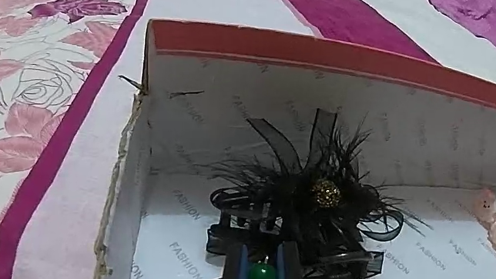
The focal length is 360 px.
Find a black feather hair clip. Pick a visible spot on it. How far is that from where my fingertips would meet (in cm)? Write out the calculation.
Where the fingertips would meet: pixel (258, 260), depth ≈ 13.1 cm
Black feather hair clip: pixel (319, 203), depth ≈ 14.8 cm
Ahead = object depth - fingertip depth = 14.8 - 13.1 = 1.7 cm
Right of the fingertips ≈ 2.5 cm
Down from the fingertips ≈ -1.9 cm
Distance = √(ahead² + right² + down²) = √(1.7² + 2.5² + (-1.9)²) = 3.6 cm
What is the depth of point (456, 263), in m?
0.180
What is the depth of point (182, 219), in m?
0.172
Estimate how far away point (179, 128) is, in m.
0.175
